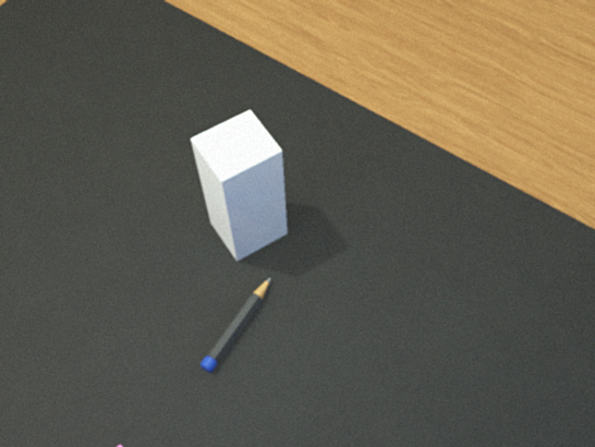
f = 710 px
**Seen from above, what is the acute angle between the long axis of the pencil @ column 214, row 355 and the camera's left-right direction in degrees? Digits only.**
58

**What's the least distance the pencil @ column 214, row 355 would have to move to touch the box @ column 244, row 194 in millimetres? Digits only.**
29

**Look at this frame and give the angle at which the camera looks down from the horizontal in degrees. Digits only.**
58

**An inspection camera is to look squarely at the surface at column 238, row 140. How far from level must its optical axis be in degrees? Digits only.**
90

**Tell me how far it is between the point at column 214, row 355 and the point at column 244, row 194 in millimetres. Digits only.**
121

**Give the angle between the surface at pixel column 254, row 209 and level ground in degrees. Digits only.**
90

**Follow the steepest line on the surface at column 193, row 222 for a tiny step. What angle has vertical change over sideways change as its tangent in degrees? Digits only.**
0

